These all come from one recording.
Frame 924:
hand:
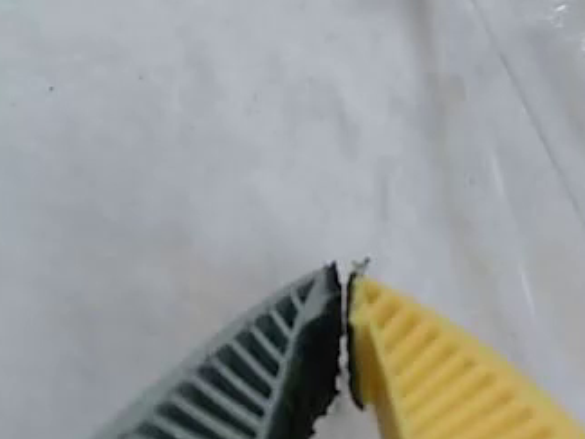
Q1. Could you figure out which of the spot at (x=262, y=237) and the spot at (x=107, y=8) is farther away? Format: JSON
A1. {"answer": "spot at (x=107, y=8)"}

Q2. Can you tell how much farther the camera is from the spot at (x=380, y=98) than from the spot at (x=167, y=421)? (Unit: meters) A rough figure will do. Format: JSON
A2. {"answer_m": 0.09}

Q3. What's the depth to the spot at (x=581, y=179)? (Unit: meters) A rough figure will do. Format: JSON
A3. {"answer_m": 0.16}

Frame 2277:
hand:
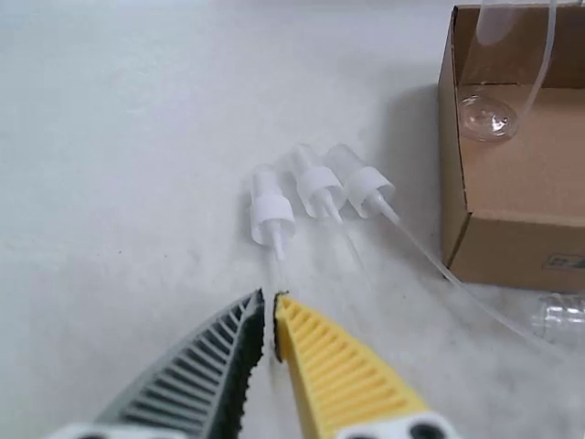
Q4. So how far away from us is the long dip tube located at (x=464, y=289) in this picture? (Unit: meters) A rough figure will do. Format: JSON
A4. {"answer_m": 0.19}

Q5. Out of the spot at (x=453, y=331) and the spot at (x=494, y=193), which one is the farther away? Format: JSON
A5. {"answer": "spot at (x=494, y=193)"}

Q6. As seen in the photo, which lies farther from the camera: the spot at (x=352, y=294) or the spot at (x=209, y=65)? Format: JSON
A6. {"answer": "spot at (x=209, y=65)"}

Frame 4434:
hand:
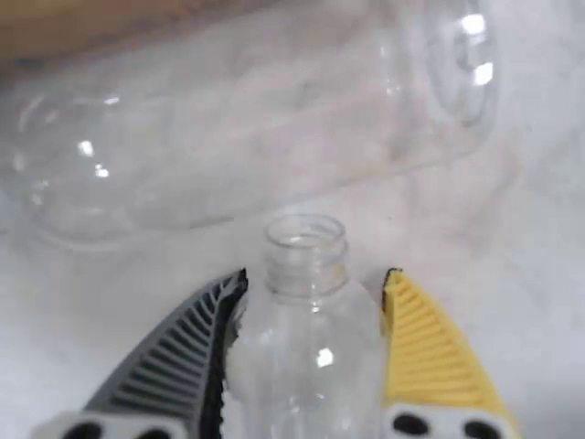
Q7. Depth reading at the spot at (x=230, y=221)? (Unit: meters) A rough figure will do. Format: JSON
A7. {"answer_m": 0.13}

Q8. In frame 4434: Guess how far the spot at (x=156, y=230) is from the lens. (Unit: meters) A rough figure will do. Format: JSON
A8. {"answer_m": 0.13}

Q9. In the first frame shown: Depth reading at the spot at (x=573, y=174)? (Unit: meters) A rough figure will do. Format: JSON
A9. {"answer_m": 0.16}

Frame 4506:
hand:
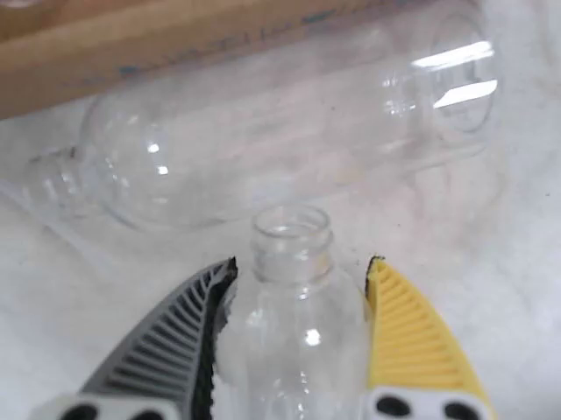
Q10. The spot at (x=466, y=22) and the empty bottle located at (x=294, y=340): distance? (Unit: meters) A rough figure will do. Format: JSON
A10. {"answer_m": 0.12}

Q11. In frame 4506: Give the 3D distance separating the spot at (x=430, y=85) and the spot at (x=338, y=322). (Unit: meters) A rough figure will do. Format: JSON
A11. {"answer_m": 0.09}

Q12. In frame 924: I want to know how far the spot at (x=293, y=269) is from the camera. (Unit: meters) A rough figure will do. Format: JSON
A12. {"answer_m": 0.18}

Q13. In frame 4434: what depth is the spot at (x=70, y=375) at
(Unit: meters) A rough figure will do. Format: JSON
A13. {"answer_m": 0.14}

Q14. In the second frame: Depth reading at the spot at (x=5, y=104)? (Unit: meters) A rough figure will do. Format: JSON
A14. {"answer_m": 0.32}

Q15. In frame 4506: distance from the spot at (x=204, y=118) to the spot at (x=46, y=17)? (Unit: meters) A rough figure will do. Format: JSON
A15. {"answer_m": 0.06}

